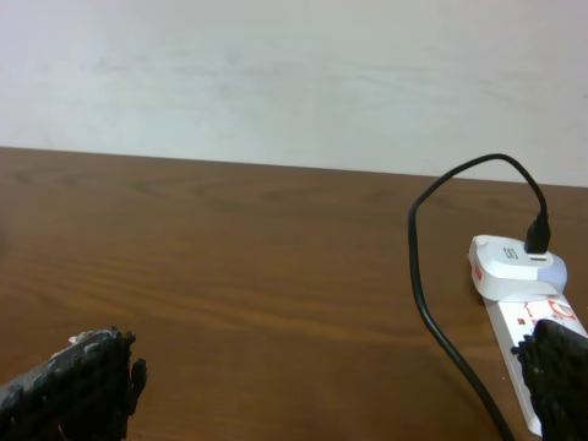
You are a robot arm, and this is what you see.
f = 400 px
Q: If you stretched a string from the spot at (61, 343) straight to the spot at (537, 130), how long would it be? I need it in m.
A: Approximately 0.618 meters.
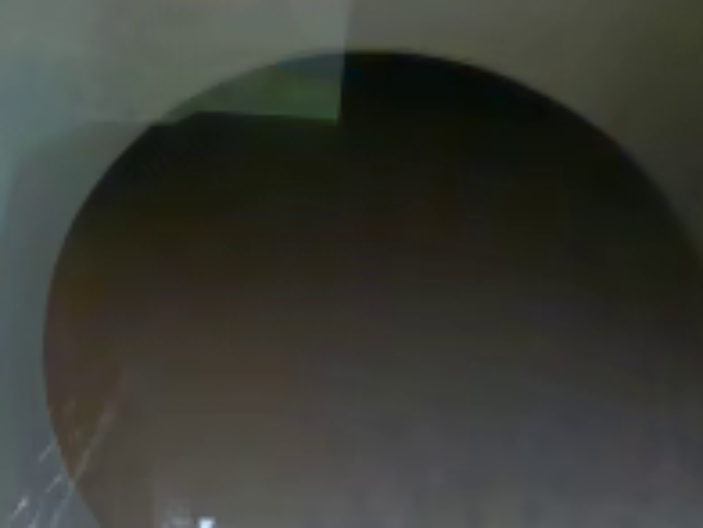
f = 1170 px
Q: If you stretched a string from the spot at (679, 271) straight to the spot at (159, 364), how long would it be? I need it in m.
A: Approximately 0.035 meters.
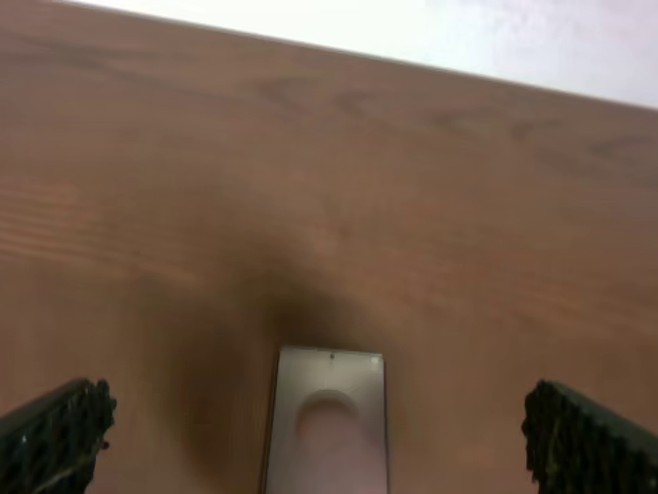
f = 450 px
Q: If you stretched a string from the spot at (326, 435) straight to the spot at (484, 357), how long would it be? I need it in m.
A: Approximately 0.140 meters.
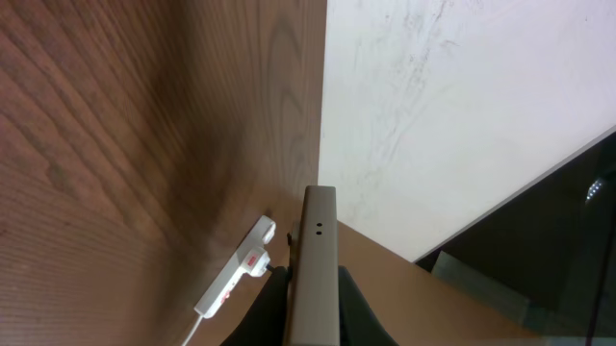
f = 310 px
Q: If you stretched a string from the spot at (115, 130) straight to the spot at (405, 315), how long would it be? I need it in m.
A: Approximately 0.907 meters.
